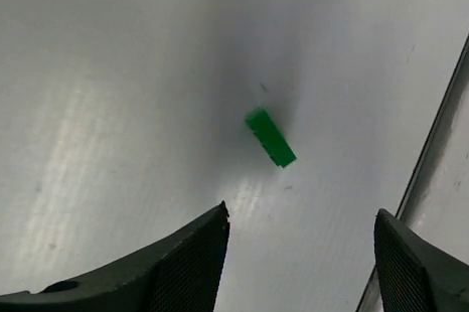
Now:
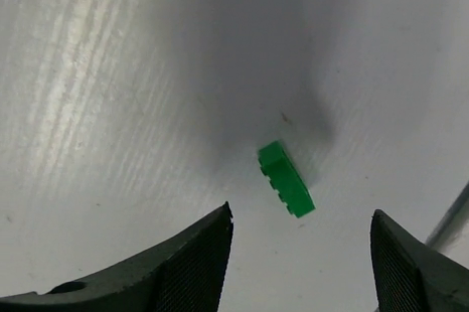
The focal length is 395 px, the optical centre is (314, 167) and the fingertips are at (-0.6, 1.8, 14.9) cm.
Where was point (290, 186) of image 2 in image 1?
[273, 138]
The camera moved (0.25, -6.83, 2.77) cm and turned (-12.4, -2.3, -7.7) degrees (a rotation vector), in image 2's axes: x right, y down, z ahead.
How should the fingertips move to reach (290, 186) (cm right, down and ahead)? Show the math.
Match in image 1: (273, 138)
Lens distortion: small
Corrected for the turn = (273, 138) rotated by (12.4, 2.3, 7.7) degrees = (298, 45)
Disparity in y = 45 - 186 = -141 px
Pixels from centre = 45 - 167 = -122 px
Depth = (focal length × move down - pixels from centre × move ahead) / disparity = (395 × (-6.83) - (-122) × 2.77) / (-141) = (-2697.85 - (-337.94)) / (-141) = -2359.91 / (-141) = 16.7 cm
Right of the camera = (x - centre x) × depth / focal length = (290 - 314) × 16.7 / 395 = -1.0 cm
Down from the camera = (y - centre y) × depth / focal length = (186 - 167) × 16.7 / 395 = 0.8 cm
From the fingertips = (right, down, depth) - fingertips = (-1.0, 0.8, 16.7) - (-0.6, 1.8, 14.9) = (-0.4, -1.0, 1.8) cm
If I closed now, would that point be between the fingertips? no
